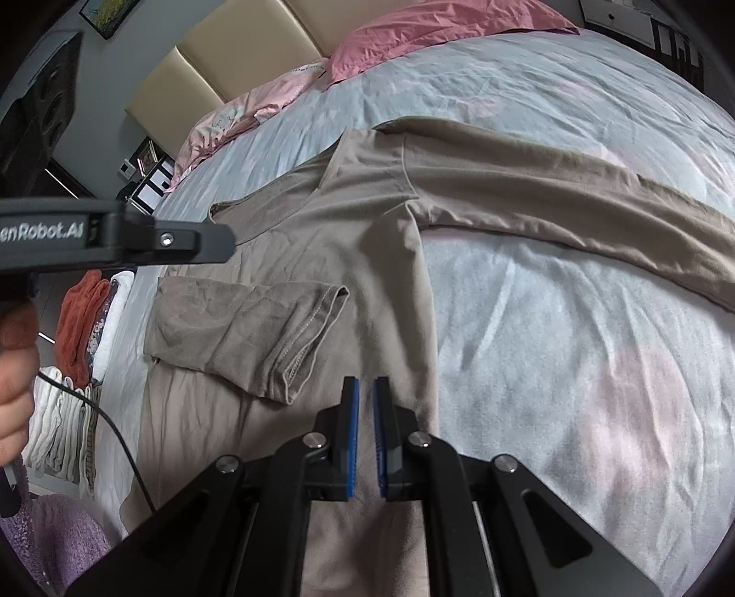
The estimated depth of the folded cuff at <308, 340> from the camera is 18.7 cm.
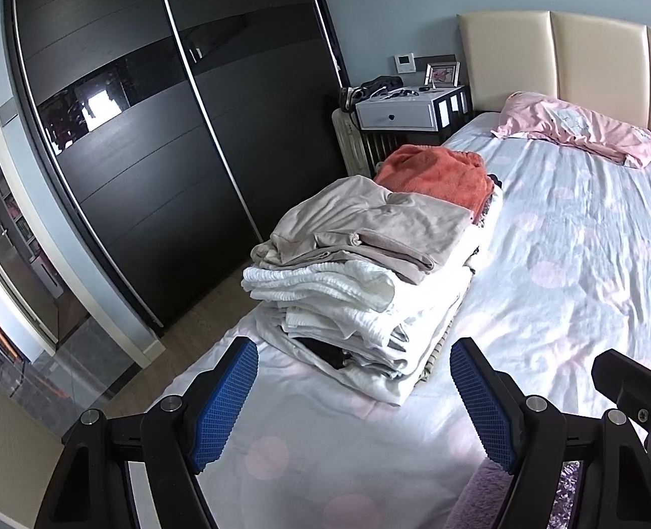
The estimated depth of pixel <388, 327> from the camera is 30.7 cm.
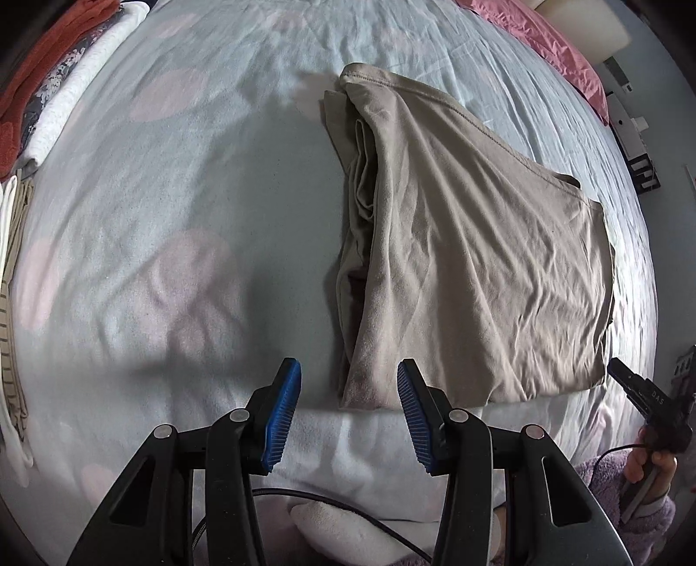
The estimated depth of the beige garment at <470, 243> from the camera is 18.1 cm.
